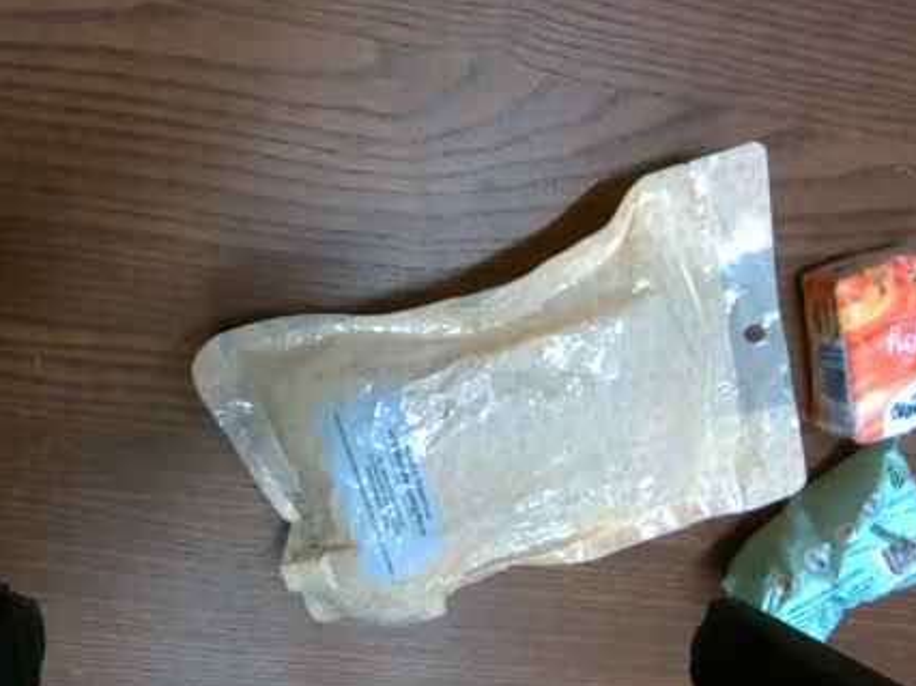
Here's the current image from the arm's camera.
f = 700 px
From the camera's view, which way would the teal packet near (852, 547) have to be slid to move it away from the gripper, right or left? right
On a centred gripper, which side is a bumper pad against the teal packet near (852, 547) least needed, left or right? left
